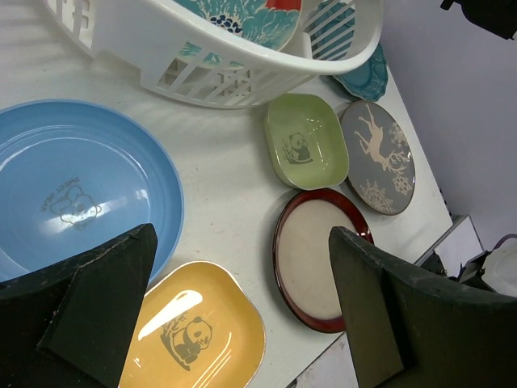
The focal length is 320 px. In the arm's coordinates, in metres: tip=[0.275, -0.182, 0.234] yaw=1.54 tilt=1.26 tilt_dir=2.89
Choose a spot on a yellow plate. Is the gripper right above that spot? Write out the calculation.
Yellow plate: pixel (199, 335)
Where the gripper would land: (130, 267)
Offset right in the picture ≈ 0.081 m
Offset up in the picture ≈ -0.068 m
Picture right, in the arm's axes = (cos(yaw), sin(yaw)) = (cos(1.54), sin(1.54)) = (0.031, 1.000)
Picture up, in the arm's axes = (-sin(yaw), cos(yaw)) = (-1.000, 0.031)
Move = offset right * picture right + offset up * picture up = 0.081 * (0.031, 1.000) + (-0.068) * (-1.000, 0.031) = (0.071, 0.079) m
Target = tip + move = (0.275, -0.182) + (0.071, 0.079) = (0.346, -0.103) m
Distance to move = sqrt(0.071^2 + 0.079^2) = 0.106 m
Lined up (within 0.02 m)? 0.106 >= 0.02, so no
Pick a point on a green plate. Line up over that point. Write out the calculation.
Green plate: pixel (304, 135)
Where the gripper would land: (130, 267)
Offset right in the picture ≈ 0.235 m
Offset up in the picture ≈ 0.215 m
Picture right, in the arm's axes = (cos(yaw), sin(yaw)) = (cos(1.54), sin(1.54)) = (0.031, 1.000)
Picture up, in the arm's axes = (-sin(yaw), cos(yaw)) = (-1.000, 0.031)
Move = offset right * picture right + offset up * picture up = 0.235 * (0.031, 1.000) + 0.215 * (-1.000, 0.031) = (-0.208, 0.242) m
Target = tip + move = (0.275, -0.182) + (-0.208, 0.242) = (0.067, 0.060) m
Distance to move = sqrt((-0.208)^2 + 0.242^2) = 0.319 m
Already lined up (within 0.02 m)? 0.319 >= 0.02, so no
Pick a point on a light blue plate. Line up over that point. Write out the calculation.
Light blue plate: pixel (86, 175)
Where the gripper would land: (130, 267)
Offset right in the picture ≈ -0.054 m
Offset up in the picture ≈ 0.086 m
Picture right, in the arm's axes = (cos(yaw), sin(yaw)) = (cos(1.54), sin(1.54)) = (0.031, 1.000)
Picture up, in the arm's axes = (-sin(yaw), cos(yaw)) = (-1.000, 0.031)
Move = offset right * picture right + offset up * picture up = -0.054 * (0.031, 1.000) + 0.086 * (-1.000, 0.031) = (-0.088, -0.051) m
Target = tip + move = (0.275, -0.182) + (-0.088, -0.051) = (0.187, -0.233) m
Distance to move = sqrt((-0.088)^2 + (-0.051)^2) = 0.102 m
Already lined up (within 0.02 m)? 0.102 >= 0.02, so no
